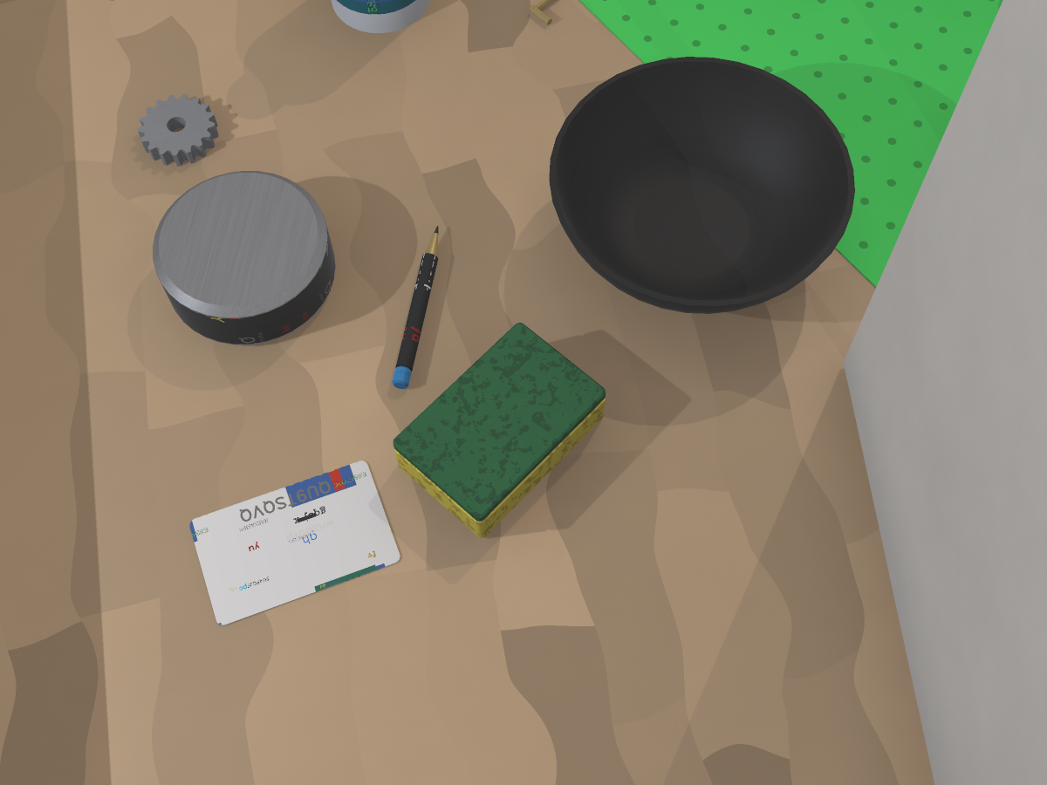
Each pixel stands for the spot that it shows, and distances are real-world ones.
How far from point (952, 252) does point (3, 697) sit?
433 mm

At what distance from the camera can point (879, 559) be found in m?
0.582

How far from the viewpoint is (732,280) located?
643 millimetres

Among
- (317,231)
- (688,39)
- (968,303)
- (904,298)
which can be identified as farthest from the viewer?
(688,39)

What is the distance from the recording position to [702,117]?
0.669m

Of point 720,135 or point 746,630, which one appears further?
point 720,135

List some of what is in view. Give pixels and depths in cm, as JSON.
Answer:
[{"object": "card", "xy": [293, 542], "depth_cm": 58.9}, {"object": "can", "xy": [244, 257], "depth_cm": 61.8}]

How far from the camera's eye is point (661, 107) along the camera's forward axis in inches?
26.19

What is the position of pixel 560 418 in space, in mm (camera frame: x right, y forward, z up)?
(17, 585, -12)

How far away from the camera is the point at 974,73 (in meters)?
0.435

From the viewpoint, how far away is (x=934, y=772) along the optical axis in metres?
0.533

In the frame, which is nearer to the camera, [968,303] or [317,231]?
[968,303]

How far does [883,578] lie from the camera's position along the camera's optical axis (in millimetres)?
578

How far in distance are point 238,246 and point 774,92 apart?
10.90 inches

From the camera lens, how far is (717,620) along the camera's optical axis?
57.0cm

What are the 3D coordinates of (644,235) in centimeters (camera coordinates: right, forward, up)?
(6.2, 65.7, 8.0)

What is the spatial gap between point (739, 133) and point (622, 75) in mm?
70

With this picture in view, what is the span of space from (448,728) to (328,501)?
0.120 metres
